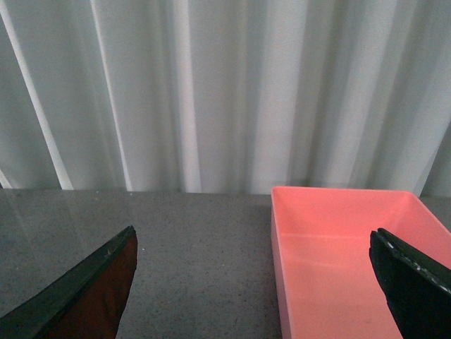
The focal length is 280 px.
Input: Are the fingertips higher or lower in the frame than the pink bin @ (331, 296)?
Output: higher
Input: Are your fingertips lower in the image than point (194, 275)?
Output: no
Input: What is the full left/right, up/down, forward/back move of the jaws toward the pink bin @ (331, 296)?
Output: 0.153 metres right / 0.306 metres down / 0.199 metres forward
